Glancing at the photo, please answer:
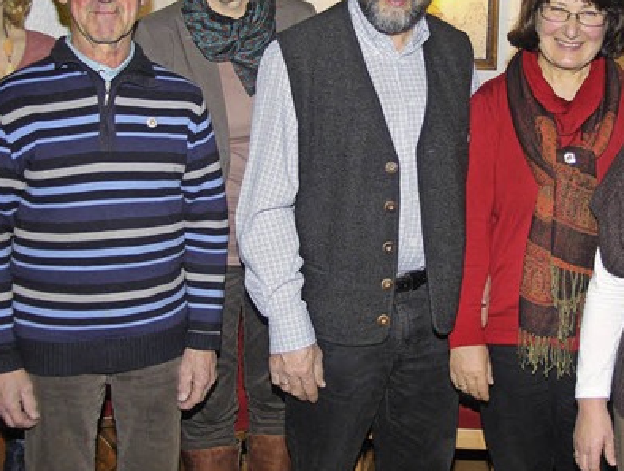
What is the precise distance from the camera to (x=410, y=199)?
1.85m

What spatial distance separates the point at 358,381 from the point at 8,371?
722 mm

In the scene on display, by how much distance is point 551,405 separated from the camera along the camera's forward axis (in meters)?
1.90

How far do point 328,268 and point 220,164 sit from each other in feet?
1.33

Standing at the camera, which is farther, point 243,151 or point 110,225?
point 243,151

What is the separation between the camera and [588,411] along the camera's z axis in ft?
5.65

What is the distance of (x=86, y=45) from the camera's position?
5.98 ft

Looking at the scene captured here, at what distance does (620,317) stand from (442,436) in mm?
517

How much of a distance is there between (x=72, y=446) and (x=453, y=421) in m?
0.84

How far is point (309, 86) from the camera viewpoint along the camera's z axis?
1.79 m

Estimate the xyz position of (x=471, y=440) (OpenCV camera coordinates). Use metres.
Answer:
(0.47, 0.60, 2.55)

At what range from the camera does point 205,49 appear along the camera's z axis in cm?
213

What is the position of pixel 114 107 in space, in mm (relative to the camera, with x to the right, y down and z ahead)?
(-402, -263, 1765)

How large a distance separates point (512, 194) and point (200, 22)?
35.1 inches

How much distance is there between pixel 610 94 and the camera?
185 centimetres

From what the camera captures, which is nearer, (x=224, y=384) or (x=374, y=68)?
(x=374, y=68)

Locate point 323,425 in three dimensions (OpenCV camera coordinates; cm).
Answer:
(3, 41, 190)

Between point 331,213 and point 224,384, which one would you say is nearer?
point 331,213

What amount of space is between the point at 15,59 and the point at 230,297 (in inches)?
30.8

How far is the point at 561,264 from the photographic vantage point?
6.01 feet

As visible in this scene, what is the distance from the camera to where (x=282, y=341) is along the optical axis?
5.95 ft
